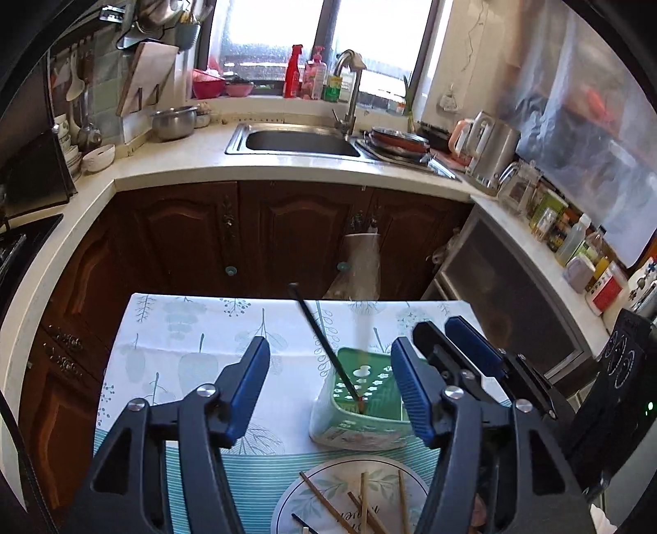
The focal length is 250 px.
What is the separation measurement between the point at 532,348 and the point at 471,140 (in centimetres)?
81.0

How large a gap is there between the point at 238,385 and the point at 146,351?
1.111ft

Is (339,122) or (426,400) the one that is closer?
(426,400)

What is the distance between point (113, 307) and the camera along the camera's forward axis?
47.6cm

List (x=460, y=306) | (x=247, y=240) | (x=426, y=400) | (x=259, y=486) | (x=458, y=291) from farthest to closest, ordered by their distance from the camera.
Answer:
(x=458, y=291), (x=247, y=240), (x=460, y=306), (x=259, y=486), (x=426, y=400)

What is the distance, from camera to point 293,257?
32.12 inches

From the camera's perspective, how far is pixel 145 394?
0.263 metres

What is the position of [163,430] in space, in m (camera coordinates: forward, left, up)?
(0.062, 0.056, -0.053)

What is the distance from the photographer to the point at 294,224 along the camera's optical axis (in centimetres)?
72.9

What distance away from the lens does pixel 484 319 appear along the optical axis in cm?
75.2

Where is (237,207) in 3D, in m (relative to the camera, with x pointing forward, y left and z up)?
(0.646, 0.244, 0.194)

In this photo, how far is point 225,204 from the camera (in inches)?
24.72

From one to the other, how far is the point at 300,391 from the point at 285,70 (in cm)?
130.9

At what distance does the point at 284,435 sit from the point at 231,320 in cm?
19.6

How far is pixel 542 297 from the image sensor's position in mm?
522

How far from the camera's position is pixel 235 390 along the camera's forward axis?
0.081m

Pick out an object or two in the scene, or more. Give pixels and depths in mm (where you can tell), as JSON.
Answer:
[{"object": "small table", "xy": [184, 336], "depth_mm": 343}, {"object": "plate", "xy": [330, 482], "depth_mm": 240}, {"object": "green holder", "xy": [361, 404]}, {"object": "black chopstick", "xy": [334, 361]}]

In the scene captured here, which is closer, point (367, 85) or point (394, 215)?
point (394, 215)
